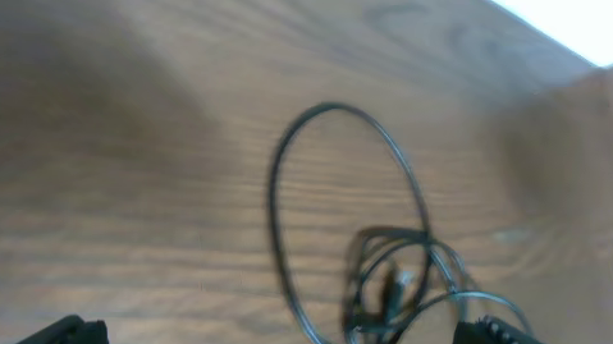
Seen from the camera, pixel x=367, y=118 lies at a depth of 34.0 cm.
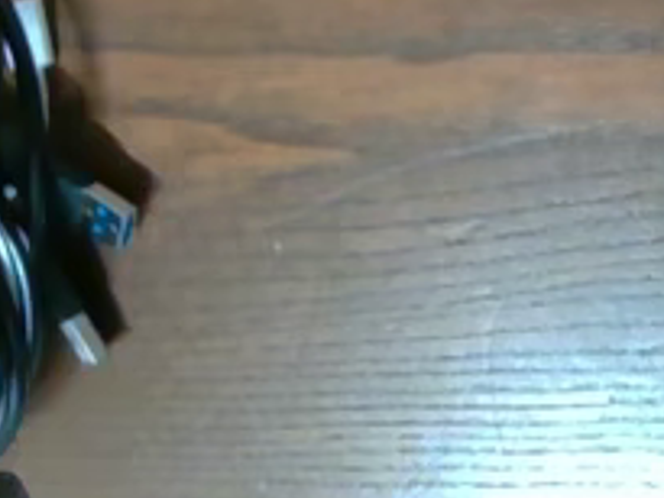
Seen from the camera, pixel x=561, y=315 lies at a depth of 22.3 cm.
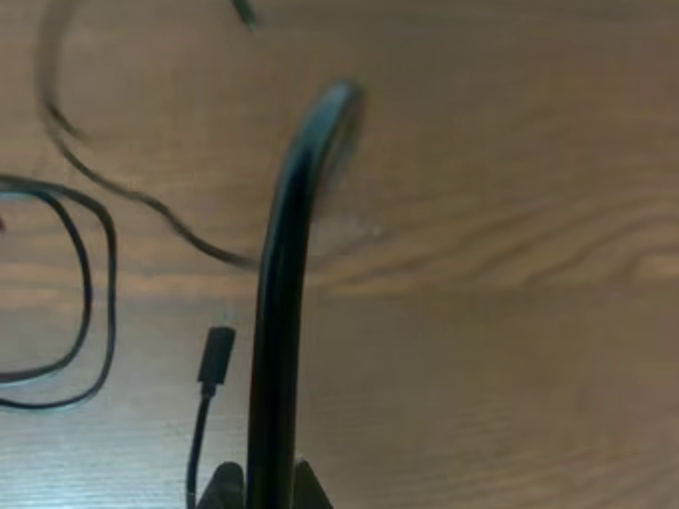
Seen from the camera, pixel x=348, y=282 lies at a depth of 45.3 cm.
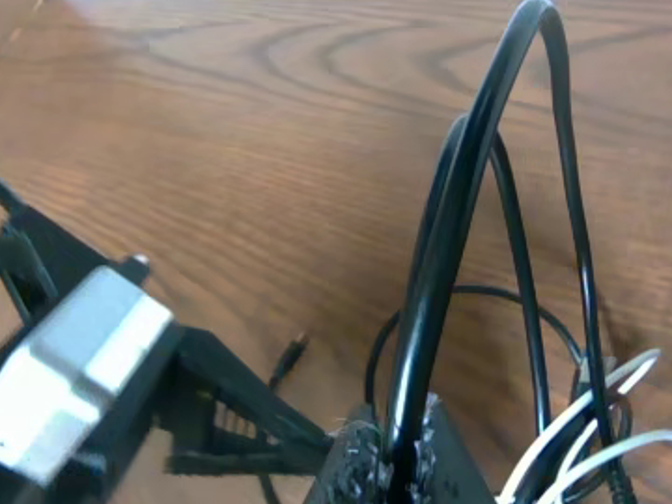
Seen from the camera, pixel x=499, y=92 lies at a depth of 10.4 cm.
